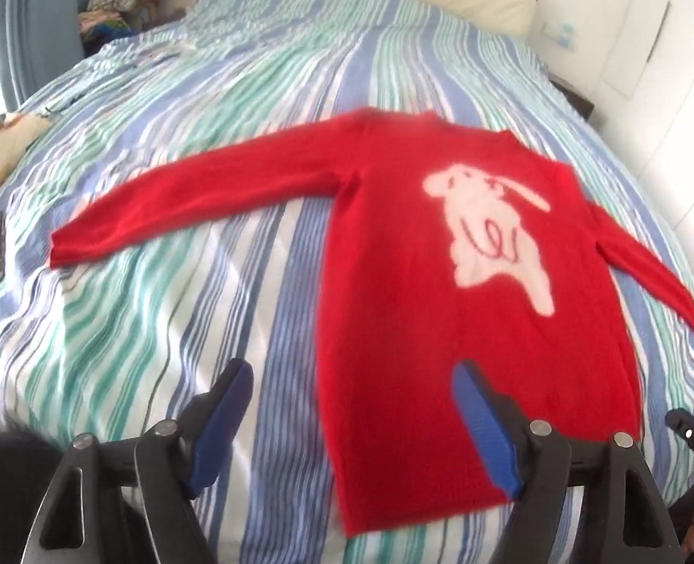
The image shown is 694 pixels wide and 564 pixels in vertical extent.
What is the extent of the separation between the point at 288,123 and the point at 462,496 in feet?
1.413

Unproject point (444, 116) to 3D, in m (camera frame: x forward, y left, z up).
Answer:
(0.457, -0.160, 0.274)

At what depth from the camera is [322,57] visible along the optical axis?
0.587 m

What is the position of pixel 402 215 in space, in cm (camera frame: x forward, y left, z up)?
(29.5, -5.3, 6.4)

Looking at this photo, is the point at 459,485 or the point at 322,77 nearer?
the point at 459,485

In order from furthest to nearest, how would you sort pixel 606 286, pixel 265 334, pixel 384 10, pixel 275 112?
1. pixel 384 10
2. pixel 275 112
3. pixel 606 286
4. pixel 265 334

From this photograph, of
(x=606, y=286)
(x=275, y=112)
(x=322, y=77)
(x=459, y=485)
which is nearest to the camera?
(x=459, y=485)

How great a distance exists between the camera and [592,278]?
0.943 feet

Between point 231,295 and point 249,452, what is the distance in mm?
113

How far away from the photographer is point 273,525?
0.139 meters

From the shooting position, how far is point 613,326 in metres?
0.253

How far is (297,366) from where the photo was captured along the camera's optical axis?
20.3 centimetres

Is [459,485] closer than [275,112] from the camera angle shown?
Yes

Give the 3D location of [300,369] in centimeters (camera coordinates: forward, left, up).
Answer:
(20.2, 3.0, -5.7)

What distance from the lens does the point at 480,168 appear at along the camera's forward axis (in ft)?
1.220

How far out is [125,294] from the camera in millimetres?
208

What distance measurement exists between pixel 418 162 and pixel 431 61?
2.158ft

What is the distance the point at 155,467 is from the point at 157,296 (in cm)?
18.6

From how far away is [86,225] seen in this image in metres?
0.238

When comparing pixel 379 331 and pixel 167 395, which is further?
pixel 379 331

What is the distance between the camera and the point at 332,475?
0.533ft

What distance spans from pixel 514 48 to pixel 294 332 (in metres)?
1.572

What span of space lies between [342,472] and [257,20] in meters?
1.364
